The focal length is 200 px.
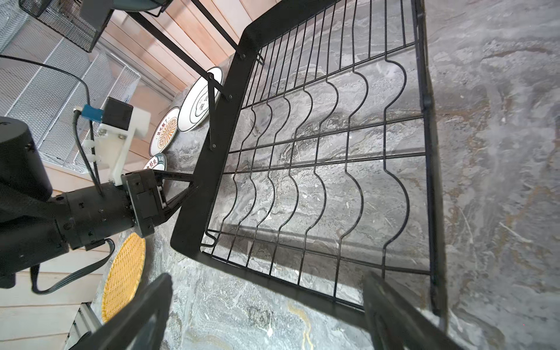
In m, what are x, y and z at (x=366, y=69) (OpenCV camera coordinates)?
(0.130, -0.125, 0.253)

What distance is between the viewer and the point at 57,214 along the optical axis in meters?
0.181

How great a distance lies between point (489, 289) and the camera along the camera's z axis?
0.431 feet

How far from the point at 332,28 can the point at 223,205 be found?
1.104ft

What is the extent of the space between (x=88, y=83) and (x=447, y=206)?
79.3 cm

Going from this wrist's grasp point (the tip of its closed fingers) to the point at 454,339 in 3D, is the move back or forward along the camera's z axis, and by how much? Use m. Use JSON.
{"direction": "back", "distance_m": 0.037}

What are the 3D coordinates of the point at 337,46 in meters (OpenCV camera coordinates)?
(0.111, -0.183, 0.304)

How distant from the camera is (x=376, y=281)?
0.091 meters

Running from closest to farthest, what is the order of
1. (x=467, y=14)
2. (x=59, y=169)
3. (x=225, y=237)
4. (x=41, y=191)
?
1. (x=41, y=191)
2. (x=467, y=14)
3. (x=225, y=237)
4. (x=59, y=169)

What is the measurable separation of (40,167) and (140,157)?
648 mm

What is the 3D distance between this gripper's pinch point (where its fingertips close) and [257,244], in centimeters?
17.9

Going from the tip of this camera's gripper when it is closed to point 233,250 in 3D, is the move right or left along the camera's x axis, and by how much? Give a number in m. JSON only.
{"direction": "left", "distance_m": 0.048}

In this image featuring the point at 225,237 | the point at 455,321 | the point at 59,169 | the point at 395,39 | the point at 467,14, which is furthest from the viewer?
the point at 59,169

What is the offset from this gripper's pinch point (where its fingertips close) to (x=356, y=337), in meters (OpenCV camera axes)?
(0.079, 0.083, 0.073)

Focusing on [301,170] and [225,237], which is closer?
[301,170]

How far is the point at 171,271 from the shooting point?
0.368m

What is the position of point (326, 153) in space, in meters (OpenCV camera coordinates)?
(0.076, -0.022, 0.248)

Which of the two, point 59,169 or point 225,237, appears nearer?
point 225,237

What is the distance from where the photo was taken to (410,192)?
6.91 inches

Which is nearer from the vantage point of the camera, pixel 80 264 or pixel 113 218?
pixel 113 218

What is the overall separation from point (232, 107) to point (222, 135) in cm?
5.5

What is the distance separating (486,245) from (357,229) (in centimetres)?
8.7

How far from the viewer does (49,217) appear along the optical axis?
0.177 m

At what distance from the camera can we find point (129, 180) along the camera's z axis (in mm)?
201

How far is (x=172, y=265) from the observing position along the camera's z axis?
374 mm

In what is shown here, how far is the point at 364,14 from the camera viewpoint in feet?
0.957

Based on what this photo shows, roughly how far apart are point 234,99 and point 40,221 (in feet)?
0.902
